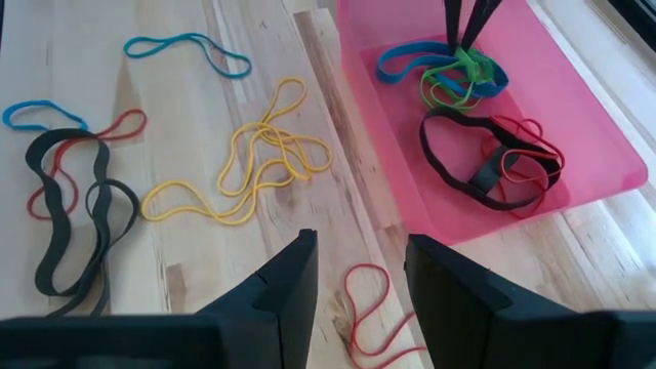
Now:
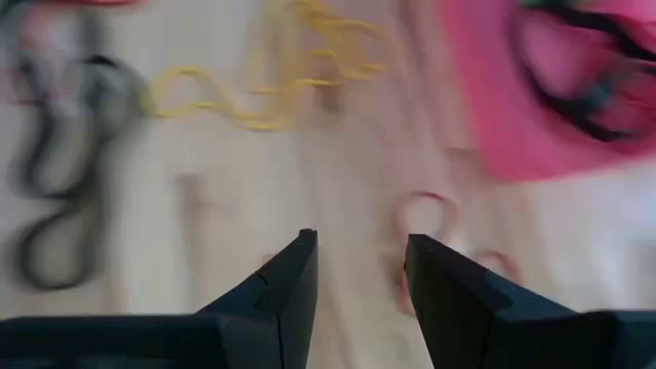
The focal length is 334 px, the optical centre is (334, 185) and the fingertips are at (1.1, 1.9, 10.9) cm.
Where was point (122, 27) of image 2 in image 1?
[128, 155]
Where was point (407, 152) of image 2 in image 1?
[349, 233]
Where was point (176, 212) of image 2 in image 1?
[166, 297]
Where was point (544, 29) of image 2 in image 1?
[446, 129]
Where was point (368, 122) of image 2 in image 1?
[317, 212]
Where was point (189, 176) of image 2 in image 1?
[176, 267]
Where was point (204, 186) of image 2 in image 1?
[189, 273]
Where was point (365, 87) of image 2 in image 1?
[313, 185]
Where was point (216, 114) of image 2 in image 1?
[198, 215]
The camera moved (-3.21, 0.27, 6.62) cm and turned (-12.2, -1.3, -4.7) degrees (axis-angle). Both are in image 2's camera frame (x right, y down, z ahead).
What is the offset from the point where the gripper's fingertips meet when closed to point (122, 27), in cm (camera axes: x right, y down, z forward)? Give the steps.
Match in image 1: (128, 155)
Lens distortion: small
With the camera's turn undone = (128, 155) rotated by (12.2, 1.3, 4.7) degrees = (135, 64)
Parallax in y = 64 − 27 = 37 px
Pixels from centre = 64 − 185 = -121 px
Depth = (focal length × move down − pixels from centre × move ahead) / parallax = (334 × 0.27 − (-121) × 6.62) / 37 = (90.18 − (-801.02)) / 37 = 891.2 / 37 = 24.1 cm
Right of the camera ≈ -15.6 cm
Down from the camera ≈ -11.6 cm
Offset = (right, down, depth) − fingertips = (-15.6, -11.6, 24.1) − (1.1, 1.9, 10.9) = (-16.7, -13.5, 13.2) cm
Is that point where the fingertips would close? no
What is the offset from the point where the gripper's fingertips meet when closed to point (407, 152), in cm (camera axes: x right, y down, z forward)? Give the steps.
Match in image 1: (349, 233)
Lens distortion: small
With the camera's turn undone = (349, 233) rotated by (12.2, 1.3, 4.7) degrees = (355, 163)
Parallax in x = 355 − 407 = -52 px
Pixels from centre = 355 − 334 = 21 px
Depth = (focal length × move right − pixels from centre × move ahead) / parallax = (334 × (-3.21) − 21 × 6.62) / (-52) = (-1072.14 − 139.02) / (-52) = -1211.16 / (-52) = 23.3 cm
Right of the camera = (x − centre x) × depth / focal length = (407 − 334) × 23.3 / 334 = 5.1 cm
Down from the camera = (y − centre y) × depth / focal length = (152 − 185) × 23.3 / 334 = -2.3 cm
Offset = (right, down, depth) − fingertips = (5.1, -2.3, 23.3) − (1.1, 1.9, 10.9) = (4.0, -4.2, 12.4) cm
Is that point where the fingertips would close? no
